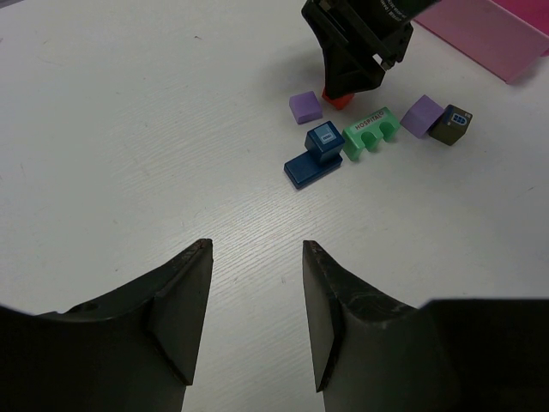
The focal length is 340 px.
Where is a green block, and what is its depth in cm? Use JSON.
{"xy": [378, 126], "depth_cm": 36.7}
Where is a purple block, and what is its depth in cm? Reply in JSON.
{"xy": [305, 107], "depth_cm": 39.2}
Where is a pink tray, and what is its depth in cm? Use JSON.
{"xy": [502, 33], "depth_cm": 38.6}
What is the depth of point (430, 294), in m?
0.34
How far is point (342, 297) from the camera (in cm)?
8.2
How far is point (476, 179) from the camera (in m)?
0.38
